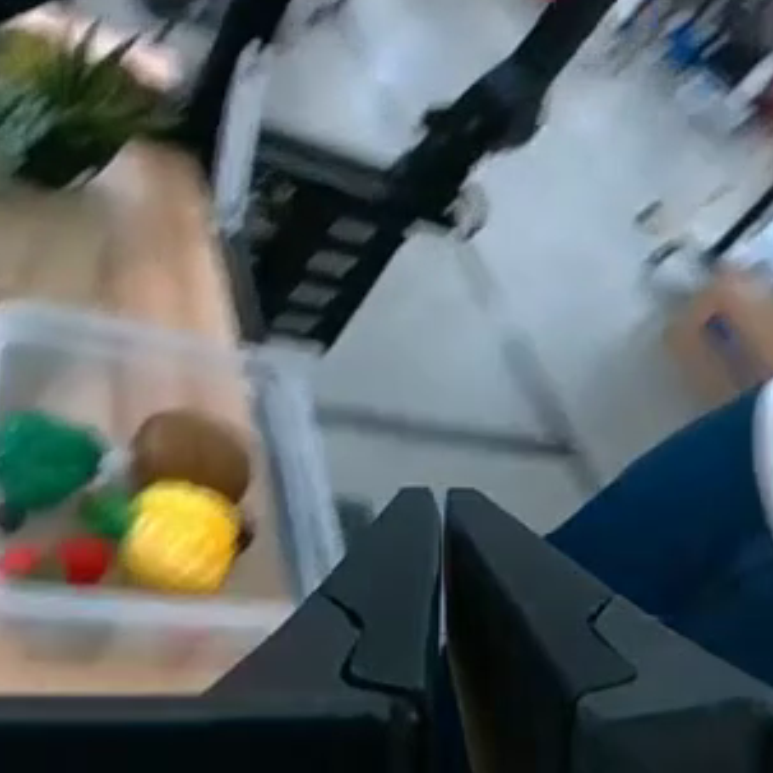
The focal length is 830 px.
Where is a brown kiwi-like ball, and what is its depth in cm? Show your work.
Location: (187, 447)
Edge pixels: (131, 442), (249, 462)
Size in the image = sqrt((249 - 131)**2 + (462 - 442)**2) = 120 px
True size ~ 6.2 cm
Depth = focal length * true size / size in the image = 830 * 6.2 / 120 = 42.9 cm
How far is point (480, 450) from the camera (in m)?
2.231
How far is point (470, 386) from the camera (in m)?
2.447
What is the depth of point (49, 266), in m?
0.536
